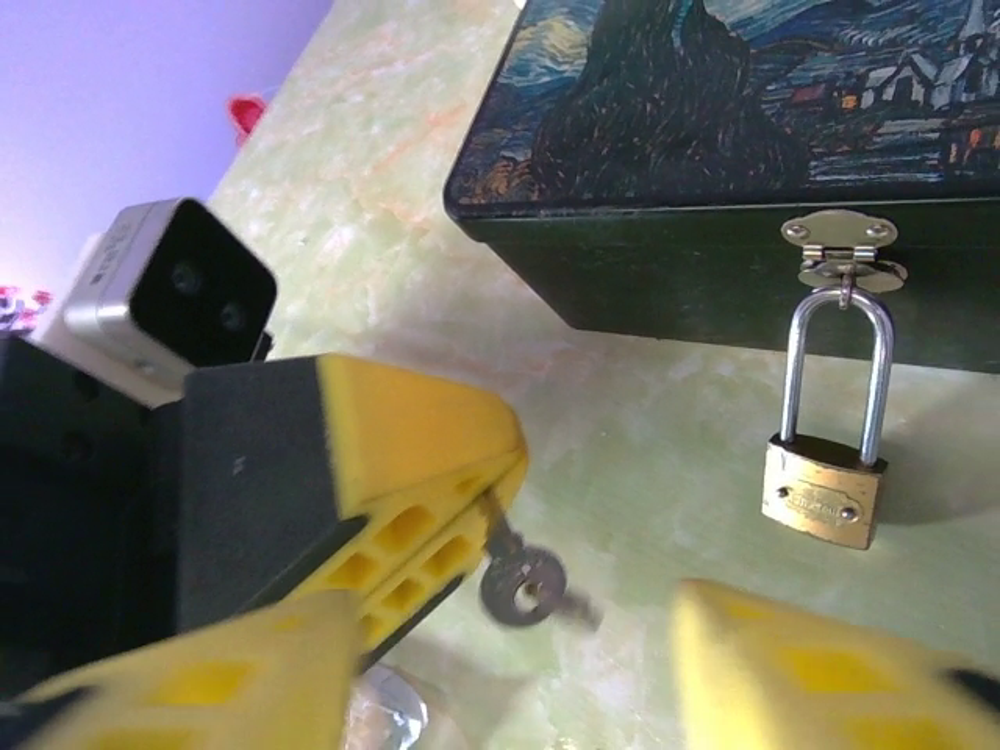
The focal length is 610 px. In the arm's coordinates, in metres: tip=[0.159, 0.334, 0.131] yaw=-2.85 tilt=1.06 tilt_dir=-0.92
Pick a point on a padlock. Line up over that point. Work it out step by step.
Padlock: at (824, 492)
Going straight down, the gripper lands at: (731, 662)
Error right in the image ≈ 0.039 m
Error up in the image ≈ 0.038 m
Image right, in the arm's axes = (cos(yaw), sin(yaw)) = (cos(-2.85), sin(-2.85)) = (-0.958, -0.287)
Image up, in the arm's axes = (-sin(yaw), cos(yaw)) = (0.287, -0.958)
Move = error right × image right + error up × image up = 0.039 × (-0.958, -0.287) + 0.038 × (0.287, -0.958) = (-0.026, -0.048) m
New position = tip + move = (0.159, 0.334) + (-0.026, -0.048) = (0.133, 0.286) m
Length of the move = √((-0.026)² + (-0.048)²) = 0.055 m
Lined up before the move (within 0.02 m)? 0.055 ≥ 0.02, so no
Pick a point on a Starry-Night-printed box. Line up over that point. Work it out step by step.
Starry-Night-printed box: at (703, 94)
Going straight down, the gripper lands at: (731, 662)
Error right in the image ≈ 0.043 m, ignoring height (the point only appears left of the landing spot because of the viewpoint)
Error up in the image ≈ 0.128 m
Image right, in the arm's axes = (cos(yaw), sin(yaw)) = (cos(-2.85), sin(-2.85)) = (-0.958, -0.287)
Image up, in the arm's axes = (-sin(yaw), cos(yaw)) = (0.287, -0.958)
Move = error right × image right + error up × image up = 0.043 × (-0.958, -0.287) + 0.128 × (0.287, -0.958) = (-0.004, -0.135) m
New position = tip + move = (0.159, 0.334) + (-0.004, -0.135) = (0.155, 0.199) m
Length of the move = √((-0.004)² + (-0.135)²) = 0.135 m
Lined up before the move (within 0.02 m)? 0.135 ≥ 0.02, so no
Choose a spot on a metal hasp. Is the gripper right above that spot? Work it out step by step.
Metal hasp: at (841, 235)
Going straight down, the gripper lands at: (731, 662)
Error right in the image ≈ 0.061 m
Error up in the image ≈ 0.077 m
Image right, in the arm's axes = (cos(yaw), sin(yaw)) = (cos(-2.85), sin(-2.85)) = (-0.958, -0.287)
Image up, in the arm's axes = (-sin(yaw), cos(yaw)) = (0.287, -0.958)
Move = error right × image right + error up × image up = 0.061 × (-0.958, -0.287) + 0.077 × (0.287, -0.958) = (-0.036, -0.091) m
New position = tip + move = (0.159, 0.334) + (-0.036, -0.091) = (0.123, 0.243) m
Length of the move = √((-0.036)² + (-0.091)²) = 0.098 m
Lined up (within 0.02 m)? 0.098 ≥ 0.02, so no
